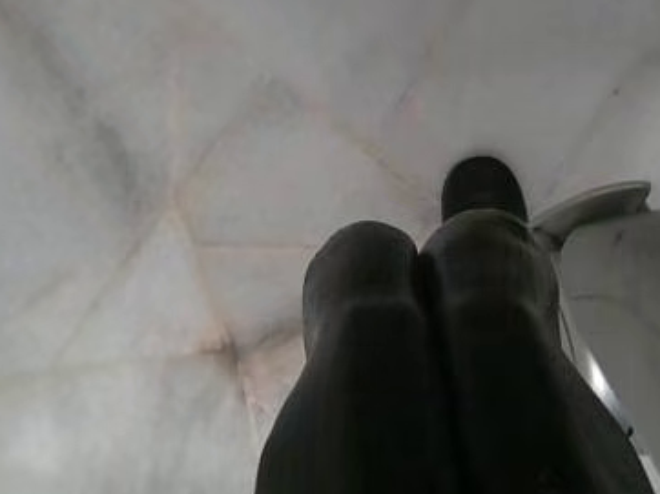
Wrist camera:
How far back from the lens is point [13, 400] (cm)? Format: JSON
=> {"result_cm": 67.2}
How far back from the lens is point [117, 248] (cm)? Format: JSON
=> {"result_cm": 64.2}
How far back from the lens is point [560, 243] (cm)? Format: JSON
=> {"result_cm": 31.6}
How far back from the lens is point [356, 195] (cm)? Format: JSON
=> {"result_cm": 61.1}
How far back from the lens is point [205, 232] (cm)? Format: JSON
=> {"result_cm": 63.0}
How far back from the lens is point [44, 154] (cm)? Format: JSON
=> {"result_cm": 63.9}
